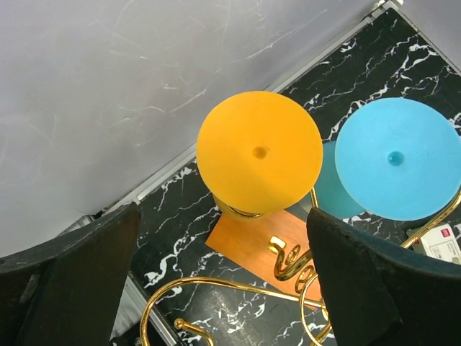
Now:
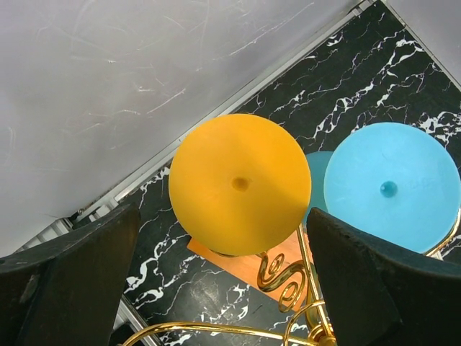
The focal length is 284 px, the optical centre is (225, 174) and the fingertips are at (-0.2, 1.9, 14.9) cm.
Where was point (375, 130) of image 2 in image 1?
[381, 104]
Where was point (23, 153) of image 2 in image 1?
[62, 142]
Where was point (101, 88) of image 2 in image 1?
[133, 83]
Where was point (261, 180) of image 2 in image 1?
[278, 148]
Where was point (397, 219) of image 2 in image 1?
[405, 185]
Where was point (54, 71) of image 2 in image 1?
[95, 64]
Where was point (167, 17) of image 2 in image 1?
[193, 18]
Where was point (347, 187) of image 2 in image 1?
[356, 156]
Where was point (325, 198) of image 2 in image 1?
[336, 167]
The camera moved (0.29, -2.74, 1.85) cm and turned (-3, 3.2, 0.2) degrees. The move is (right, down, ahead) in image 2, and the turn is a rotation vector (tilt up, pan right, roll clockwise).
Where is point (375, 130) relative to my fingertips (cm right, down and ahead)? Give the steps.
Same point in image 1: (381, 104)
Lens distortion: small
Without the rotation = (381, 104) rotated by (3, -3.2, -0.2) degrees = (363, 90)
Parallax in y = 90 − 130 = -40 px
Pixels from centre = 90 − 174 = -84 px
Depth = (focal length × move down − pixels from centre × move ahead) / parallax = (284 × (-2.74) − (-84) × 1.85) / (-40) = (-778.16 − (-155.4)) / (-40) = -622.76 / (-40) = 15.6 cm
Right of the camera ≈ 8.4 cm
Down from the camera ≈ -2.5 cm
Offset = (right, down, depth) − fingertips = (8.4, -2.5, 15.6) − (-0.2, 1.9, 14.9) = (8.6, -4.4, 0.7) cm
If I closed now, would that point be between the fingertips? no
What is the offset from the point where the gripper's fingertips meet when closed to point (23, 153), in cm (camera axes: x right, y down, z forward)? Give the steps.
Same point in image 1: (62, 142)
Lens distortion: small
Without the rotation = (62, 142) rotated by (3, -3.2, -0.2) degrees = (39, 126)
Parallax in y = 126 − 153 = -27 px
Pixels from centre = 126 − 174 = -48 px
Depth = (focal length × move down − pixels from centre × move ahead) / parallax = (284 × (-2.74) − (-48) × 1.85) / (-27) = (-778.16 − (-88.8)) / (-27) = -689.36 / (-27) = 25.5 cm
Right of the camera ≈ -18.4 cm
Down from the camera ≈ -2.0 cm
Offset = (right, down, depth) − fingertips = (-18.4, -2.0, 25.5) − (-0.2, 1.9, 14.9) = (-18.2, -3.9, 10.6) cm
If I closed now, would that point be between the fingertips? no
